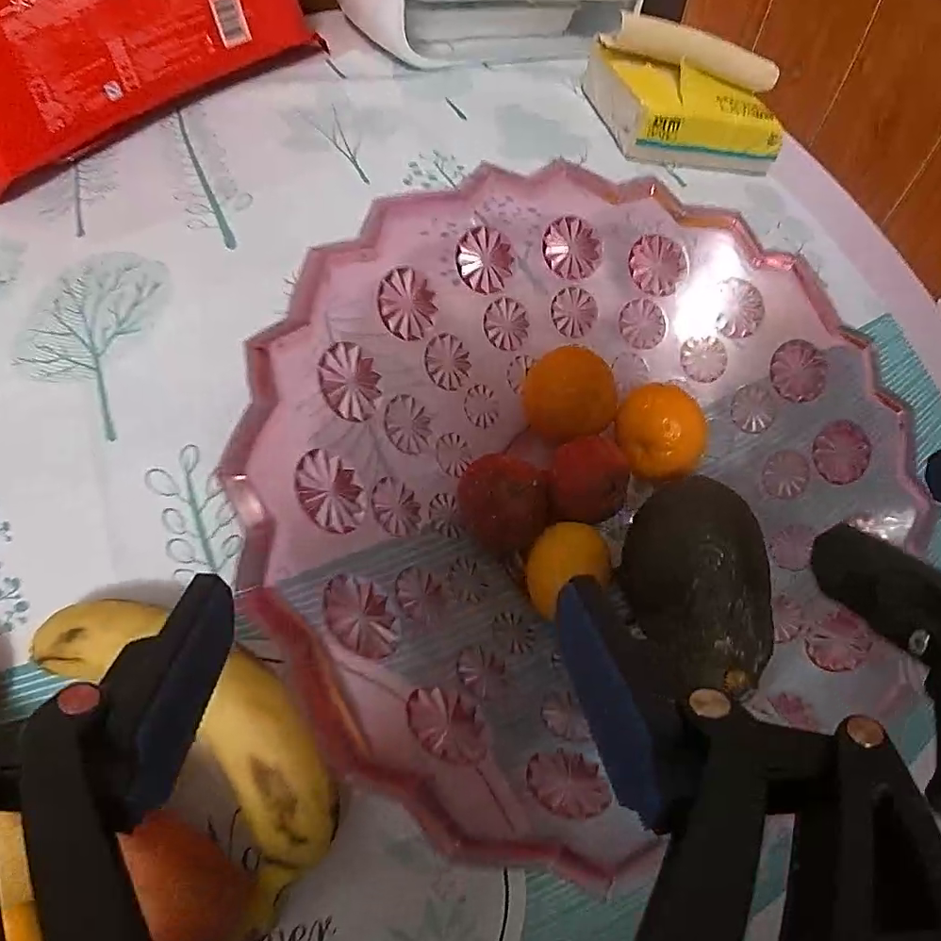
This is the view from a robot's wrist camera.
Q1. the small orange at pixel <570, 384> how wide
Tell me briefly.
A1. The small orange at pixel <570, 384> has a width of 39 mm.

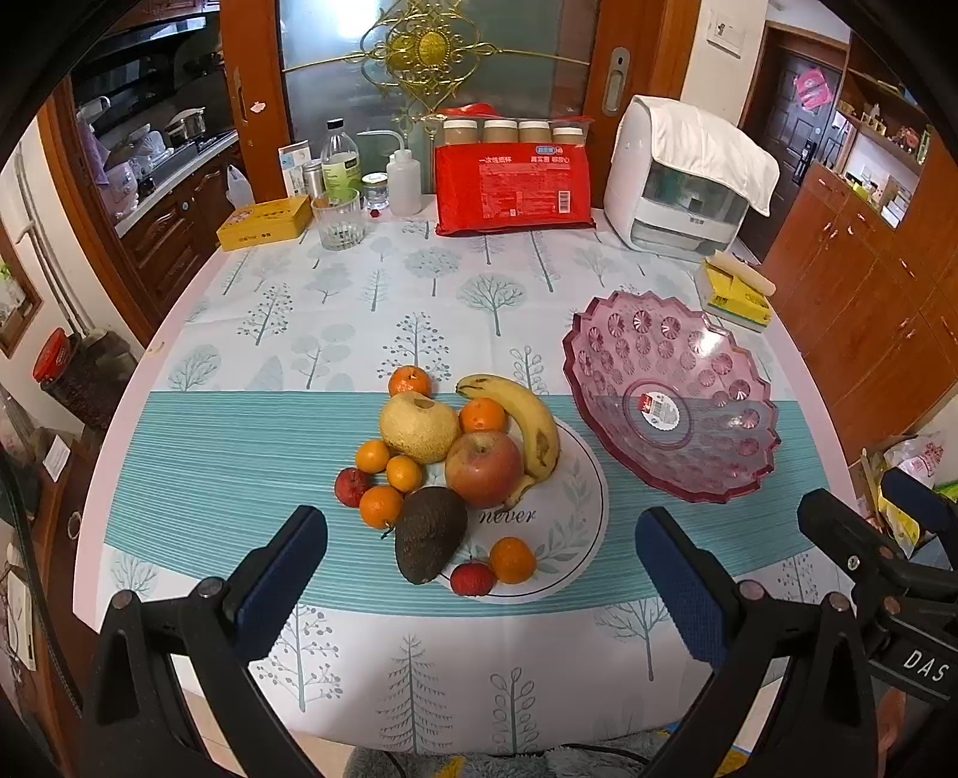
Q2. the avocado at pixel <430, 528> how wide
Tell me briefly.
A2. The avocado at pixel <430, 528> has a width of 52 mm.

